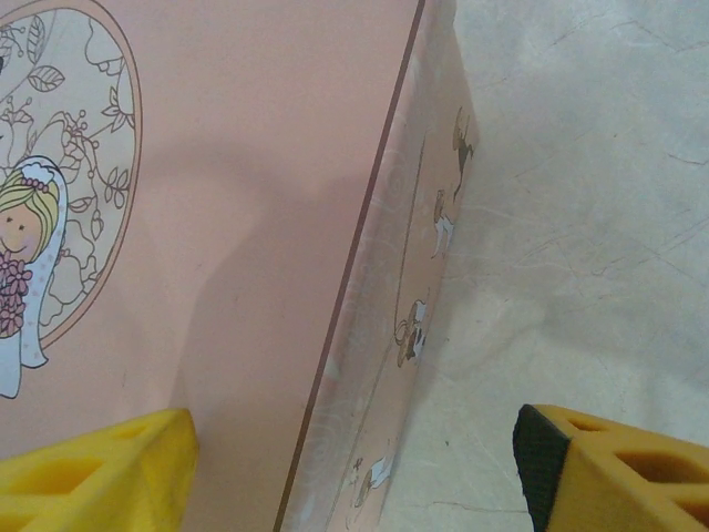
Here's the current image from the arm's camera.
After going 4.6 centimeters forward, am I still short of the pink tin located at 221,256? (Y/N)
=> N
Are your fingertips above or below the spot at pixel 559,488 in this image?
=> above
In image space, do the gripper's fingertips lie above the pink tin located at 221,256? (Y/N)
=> N
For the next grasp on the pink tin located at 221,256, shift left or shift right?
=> left
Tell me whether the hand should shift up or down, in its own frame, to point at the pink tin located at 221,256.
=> up
